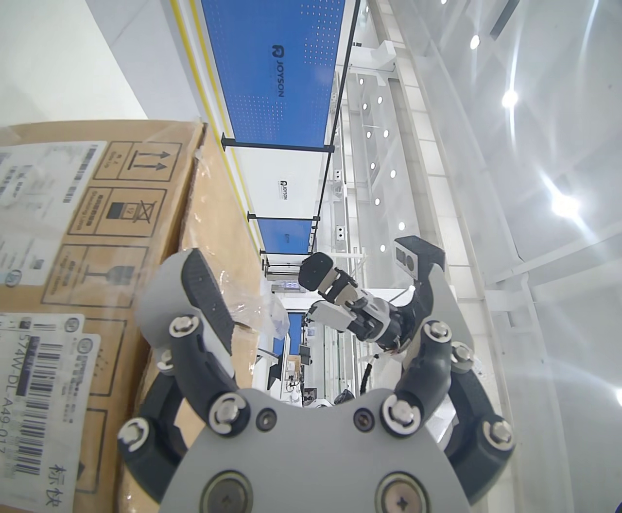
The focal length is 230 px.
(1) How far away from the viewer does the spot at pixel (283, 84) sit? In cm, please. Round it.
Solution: ~187 cm
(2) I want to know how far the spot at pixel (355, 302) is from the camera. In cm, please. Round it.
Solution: ~30 cm
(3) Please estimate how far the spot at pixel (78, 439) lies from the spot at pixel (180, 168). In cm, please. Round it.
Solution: ~15 cm
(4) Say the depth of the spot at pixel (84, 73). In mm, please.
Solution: ~218 mm
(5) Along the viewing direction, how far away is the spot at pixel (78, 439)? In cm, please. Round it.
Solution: ~9 cm
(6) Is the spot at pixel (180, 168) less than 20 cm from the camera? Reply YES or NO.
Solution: YES
